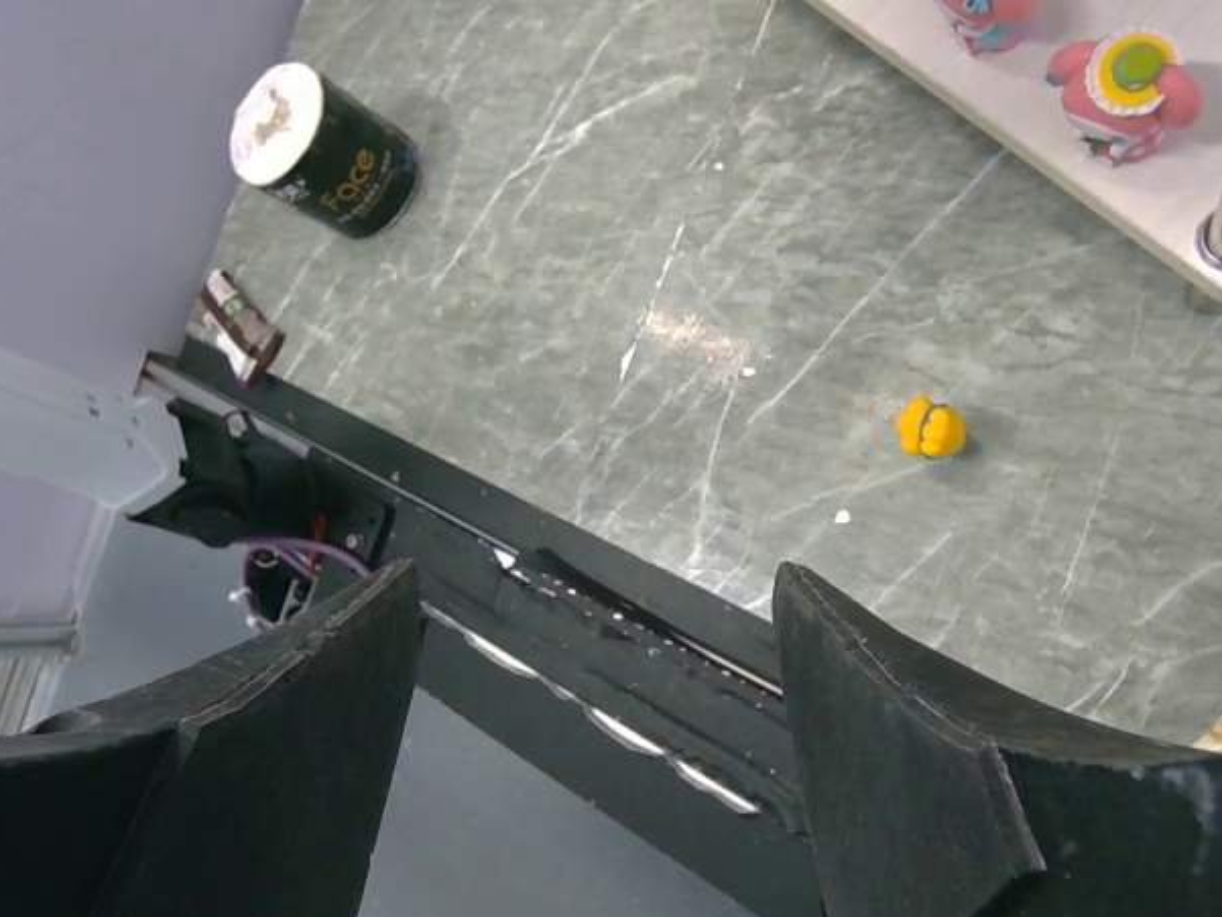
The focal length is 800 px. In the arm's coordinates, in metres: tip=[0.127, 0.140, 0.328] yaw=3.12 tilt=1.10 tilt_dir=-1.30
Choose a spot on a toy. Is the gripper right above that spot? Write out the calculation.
Toy: pixel (1125, 86)
Going straight down, the gripper lands at: (919, 597)
Gap right in the image ≈ 0.107 m
Gap up in the image ≈ 0.192 m
Image right, in the arm's axes = (cos(yaw), sin(yaw)) = (cos(3.12), sin(3.12)) = (-1.000, 0.022)
Image up, in the arm's axes = (-sin(yaw), cos(yaw)) = (-0.022, -1.000)
Move = gap right * image right + gap up * image up = 0.107 * (-1.000, 0.022) + 0.192 * (-0.022, -1.000) = (-0.111, -0.190) m
New position = tip + move = (0.127, 0.140) + (-0.111, -0.190) = (0.016, -0.050) m
Length of the move = sqrt((-0.111)^2 + (-0.190)^2) = 0.220 m
Lined up (within 0.02 m)? 0.220 >= 0.02, so no
